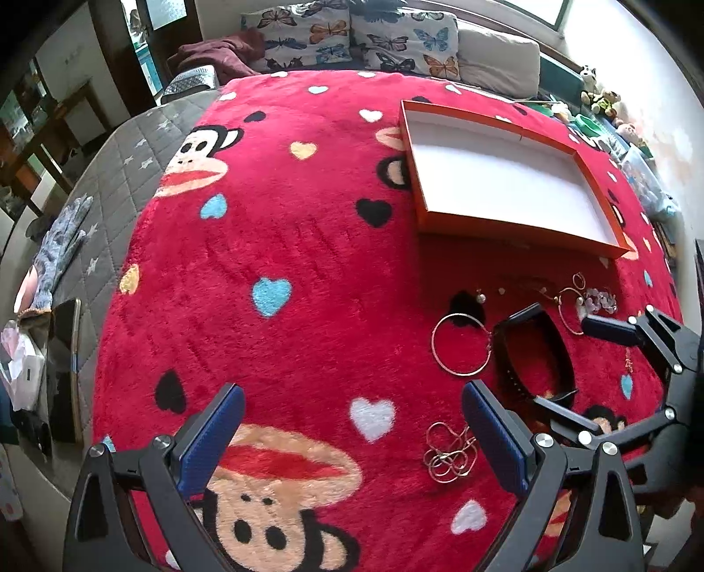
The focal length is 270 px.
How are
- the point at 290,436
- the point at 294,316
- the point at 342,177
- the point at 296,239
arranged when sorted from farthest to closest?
the point at 342,177 → the point at 296,239 → the point at 294,316 → the point at 290,436

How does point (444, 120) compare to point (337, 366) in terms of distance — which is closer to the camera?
point (337, 366)

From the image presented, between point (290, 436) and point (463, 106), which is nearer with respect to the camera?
point (290, 436)

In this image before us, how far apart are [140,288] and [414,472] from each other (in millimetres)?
269

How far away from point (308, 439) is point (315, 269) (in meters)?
0.12

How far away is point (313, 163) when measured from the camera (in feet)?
0.81

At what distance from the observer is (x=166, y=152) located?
0.871 ft

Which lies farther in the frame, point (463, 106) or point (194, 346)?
point (463, 106)

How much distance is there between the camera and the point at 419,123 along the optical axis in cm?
27.7

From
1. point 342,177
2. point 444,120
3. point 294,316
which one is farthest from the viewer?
point 444,120

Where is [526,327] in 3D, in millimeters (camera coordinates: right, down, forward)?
(146, 18, 194)

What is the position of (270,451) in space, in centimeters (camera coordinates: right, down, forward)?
(-5.5, 9.7, 15.6)

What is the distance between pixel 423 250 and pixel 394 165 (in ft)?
0.35

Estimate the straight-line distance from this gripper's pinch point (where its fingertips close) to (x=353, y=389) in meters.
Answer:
0.05

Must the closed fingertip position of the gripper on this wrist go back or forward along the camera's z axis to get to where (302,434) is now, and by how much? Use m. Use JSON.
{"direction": "forward", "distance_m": 0.031}

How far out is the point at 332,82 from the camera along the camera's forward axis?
1.048ft

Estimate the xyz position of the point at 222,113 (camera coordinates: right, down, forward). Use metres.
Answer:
(-0.190, -0.280, 0.286)

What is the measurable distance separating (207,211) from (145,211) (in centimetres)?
8.7

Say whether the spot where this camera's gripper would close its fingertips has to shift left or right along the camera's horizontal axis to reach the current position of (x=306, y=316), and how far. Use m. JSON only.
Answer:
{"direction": "left", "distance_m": 0.033}

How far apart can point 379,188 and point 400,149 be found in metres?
0.07

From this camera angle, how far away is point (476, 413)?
0.307 ft

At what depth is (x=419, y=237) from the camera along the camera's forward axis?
0.721 ft

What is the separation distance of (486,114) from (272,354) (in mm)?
455

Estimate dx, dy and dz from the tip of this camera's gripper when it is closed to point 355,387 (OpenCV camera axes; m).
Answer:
(0.002, 0.019, 0.044)

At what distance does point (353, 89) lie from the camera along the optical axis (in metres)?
0.31

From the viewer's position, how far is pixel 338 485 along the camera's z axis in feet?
0.49

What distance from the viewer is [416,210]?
0.735 ft
